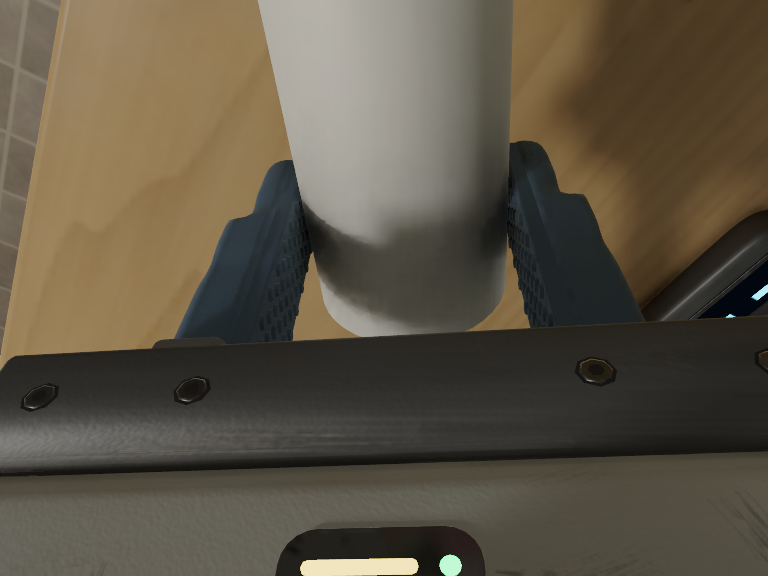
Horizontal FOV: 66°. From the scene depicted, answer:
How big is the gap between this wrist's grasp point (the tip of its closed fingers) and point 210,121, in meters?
0.133

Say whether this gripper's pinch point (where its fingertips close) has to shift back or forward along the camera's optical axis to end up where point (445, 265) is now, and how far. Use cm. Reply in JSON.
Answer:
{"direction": "back", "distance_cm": 2.7}

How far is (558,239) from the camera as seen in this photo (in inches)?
4.51

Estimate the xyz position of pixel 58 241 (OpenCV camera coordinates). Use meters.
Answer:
(-0.167, -0.024, 0.300)

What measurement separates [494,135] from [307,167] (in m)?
0.041

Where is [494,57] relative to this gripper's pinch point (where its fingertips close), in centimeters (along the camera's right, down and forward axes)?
(1.5, -1.6, -4.8)

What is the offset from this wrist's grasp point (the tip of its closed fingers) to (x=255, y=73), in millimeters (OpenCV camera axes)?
(-59, -60, 81)

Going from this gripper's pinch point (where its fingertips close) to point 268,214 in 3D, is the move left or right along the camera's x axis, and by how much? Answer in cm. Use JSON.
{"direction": "left", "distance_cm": 3.2}

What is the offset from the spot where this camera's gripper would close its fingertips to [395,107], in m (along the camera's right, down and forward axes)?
(-0.004, -0.005, -0.052)

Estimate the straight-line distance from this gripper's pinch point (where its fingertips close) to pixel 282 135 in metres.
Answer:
0.117

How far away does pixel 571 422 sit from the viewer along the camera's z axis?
6.5 centimetres

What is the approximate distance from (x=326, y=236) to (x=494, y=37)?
2.19 inches

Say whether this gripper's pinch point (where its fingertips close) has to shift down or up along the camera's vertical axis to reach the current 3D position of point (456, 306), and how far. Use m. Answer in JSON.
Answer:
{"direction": "down", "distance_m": 0.033}

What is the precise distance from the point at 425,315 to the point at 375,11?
0.069m

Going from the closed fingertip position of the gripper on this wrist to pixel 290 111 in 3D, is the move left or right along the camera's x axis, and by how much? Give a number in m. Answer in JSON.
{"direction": "left", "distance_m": 0.025}

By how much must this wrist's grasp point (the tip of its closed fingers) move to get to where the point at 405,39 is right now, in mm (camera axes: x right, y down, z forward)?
(-2, -15, -59)

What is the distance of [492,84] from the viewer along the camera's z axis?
0.116 m

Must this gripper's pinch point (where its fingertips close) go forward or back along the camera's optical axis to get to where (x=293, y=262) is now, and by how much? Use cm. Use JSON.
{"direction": "back", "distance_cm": 2.6}

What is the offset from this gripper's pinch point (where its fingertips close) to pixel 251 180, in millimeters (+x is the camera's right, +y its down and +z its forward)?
(-68, -22, 112)

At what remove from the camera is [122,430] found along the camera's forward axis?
71 millimetres
